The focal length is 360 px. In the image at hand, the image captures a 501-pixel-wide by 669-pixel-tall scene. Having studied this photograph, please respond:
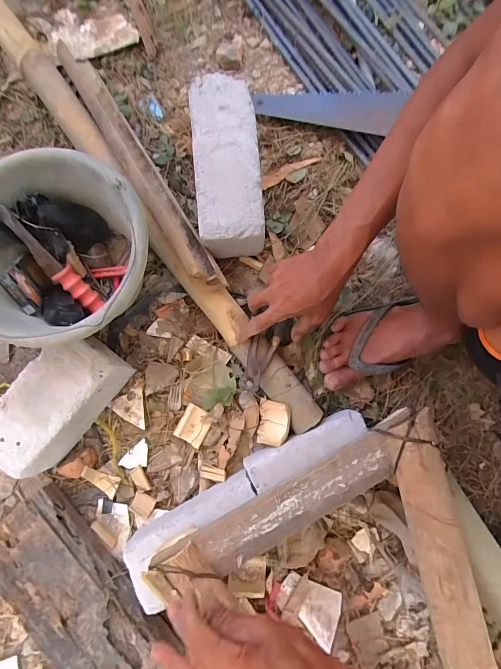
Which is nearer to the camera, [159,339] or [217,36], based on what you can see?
[159,339]

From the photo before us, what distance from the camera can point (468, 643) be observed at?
41.2 centimetres

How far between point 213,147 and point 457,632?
71.3 cm

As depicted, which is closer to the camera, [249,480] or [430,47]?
[249,480]

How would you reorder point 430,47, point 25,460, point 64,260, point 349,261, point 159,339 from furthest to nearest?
point 430,47 → point 159,339 → point 64,260 → point 25,460 → point 349,261

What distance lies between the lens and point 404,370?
57.7 centimetres

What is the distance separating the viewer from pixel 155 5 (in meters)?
0.664

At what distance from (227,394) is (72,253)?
32.8 centimetres

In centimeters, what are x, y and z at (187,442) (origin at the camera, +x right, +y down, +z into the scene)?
(-10.5, 17.9, 58.9)

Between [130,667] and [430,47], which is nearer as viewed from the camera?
[130,667]

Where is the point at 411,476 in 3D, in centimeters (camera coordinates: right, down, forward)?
(19.7, 17.3, 43.6)

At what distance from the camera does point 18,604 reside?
0.492m

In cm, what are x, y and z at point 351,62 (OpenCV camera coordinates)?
(18.6, -50.2, 65.8)

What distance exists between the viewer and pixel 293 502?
445 mm

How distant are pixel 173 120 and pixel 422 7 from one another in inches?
20.68

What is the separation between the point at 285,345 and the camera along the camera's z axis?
1.922 feet

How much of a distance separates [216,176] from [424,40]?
1.680ft

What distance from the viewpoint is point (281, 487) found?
45.2 centimetres

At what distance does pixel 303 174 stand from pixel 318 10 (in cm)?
30.7

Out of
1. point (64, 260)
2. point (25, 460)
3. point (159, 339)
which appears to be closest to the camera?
point (25, 460)

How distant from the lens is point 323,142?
639mm

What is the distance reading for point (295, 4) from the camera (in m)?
0.655

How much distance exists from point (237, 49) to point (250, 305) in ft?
1.633
